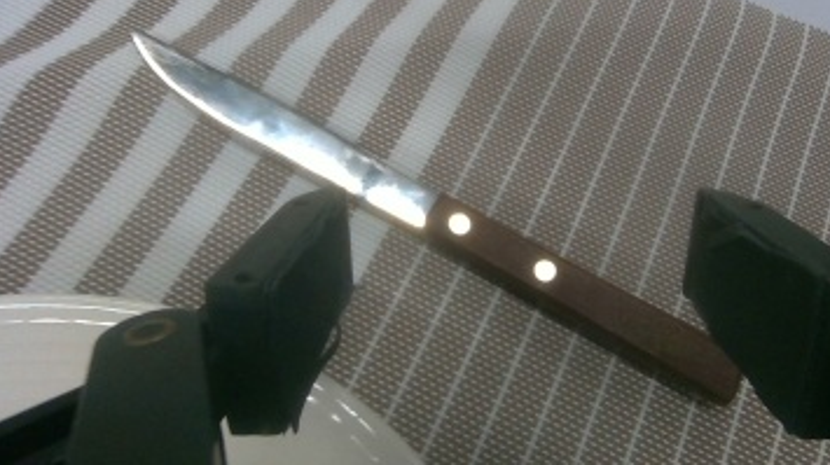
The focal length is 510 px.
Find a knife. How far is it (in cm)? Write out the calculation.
Position in the image: (653, 339)
Endpoints: (152, 69), (738, 386)
Size in the image = √((738 - 152)² + (386 - 69)²) = 666 px
Real size ≈ 20.1 cm
Distance = focal length · real size / size in the image = 510 · 20.1 / 666 = 15.4 cm
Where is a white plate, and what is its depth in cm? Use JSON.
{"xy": [40, 330], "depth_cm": 10.5}
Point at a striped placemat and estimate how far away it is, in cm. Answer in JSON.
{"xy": [559, 80], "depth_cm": 17.7}
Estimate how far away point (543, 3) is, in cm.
18.7
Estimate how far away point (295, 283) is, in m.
0.062
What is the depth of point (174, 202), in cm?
15.0
